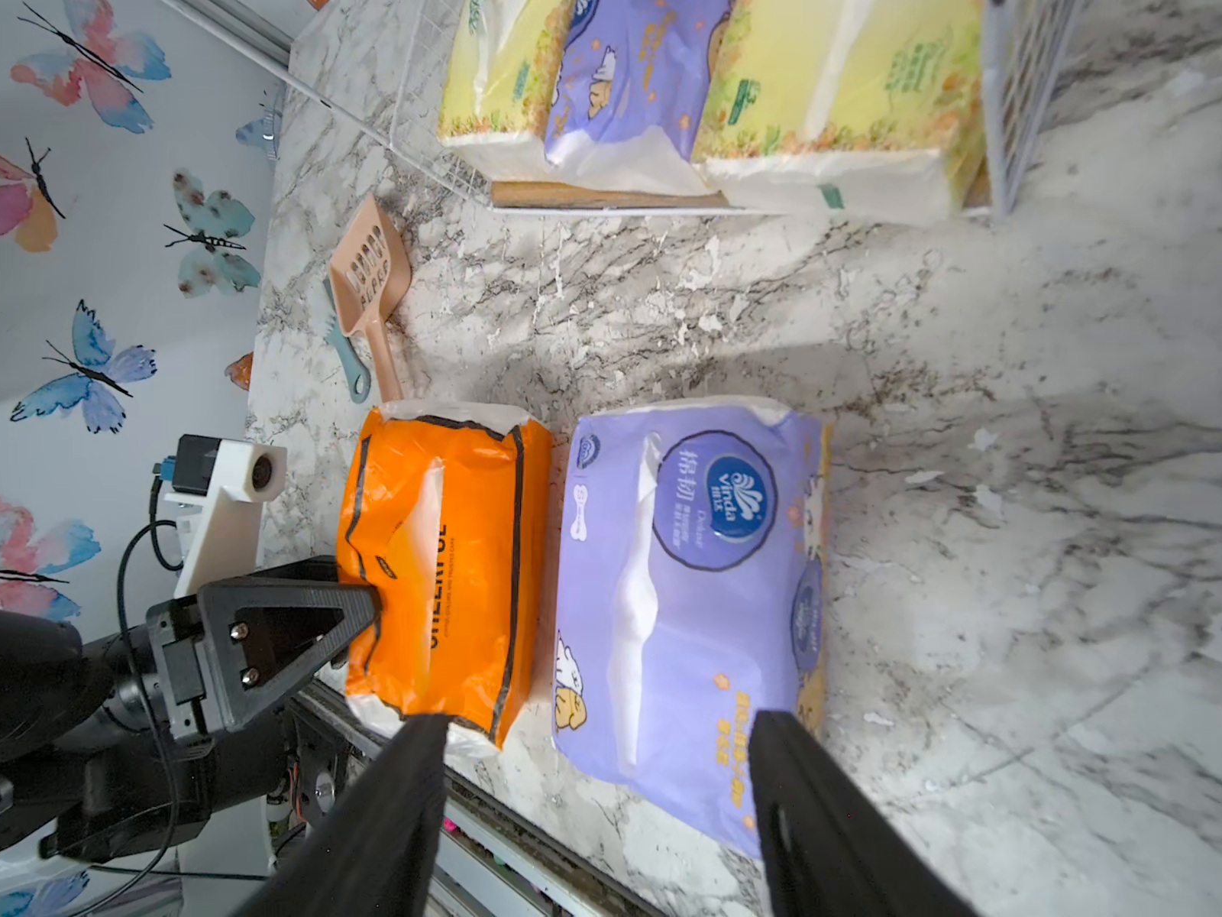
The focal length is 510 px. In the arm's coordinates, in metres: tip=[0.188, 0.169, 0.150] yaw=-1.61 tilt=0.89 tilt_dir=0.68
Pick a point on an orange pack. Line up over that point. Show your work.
Orange pack: at (441, 533)
Where the gripper would land: (755, 668)
Error right in the image ≈ -0.145 m
Error up in the image ≈ 0.038 m
Image right, in the arm's axes = (cos(yaw), sin(yaw)) = (cos(-1.61), sin(-1.61)) = (-0.039, -0.999)
Image up, in the arm's axes = (-sin(yaw), cos(yaw)) = (0.999, -0.039)
Move = error right × image right + error up × image up = -0.145 × (-0.039, -0.999) + 0.038 × (0.999, -0.039) = (0.044, 0.143) m
New position = tip + move = (0.188, 0.169) + (0.044, 0.143) = (0.232, 0.312) m
Distance to move = √(0.044² + 0.143²) = 0.150 m
Already lined up (within 0.02 m)? 0.150 ≥ 0.02, so no
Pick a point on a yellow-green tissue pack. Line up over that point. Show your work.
Yellow-green tissue pack: at (843, 109)
Where the gripper would land: (755, 668)
Error right in the image ≈ 0.035 m
Error up in the image ≈ 0.166 m
Image right, in the arm's axes = (cos(yaw), sin(yaw)) = (cos(-1.61), sin(-1.61)) = (-0.039, -0.999)
Image up, in the arm's axes = (-sin(yaw), cos(yaw)) = (0.999, -0.039)
Move = error right × image right + error up × image up = 0.035 × (-0.039, -0.999) + 0.166 × (0.999, -0.039) = (0.164, -0.041) m
New position = tip + move = (0.188, 0.169) + (0.164, -0.041) = (0.352, 0.128) m
Distance to move = √(0.164² + (-0.041)²) = 0.169 m
Already lined up (within 0.02 m)? 0.169 ≥ 0.02, so no
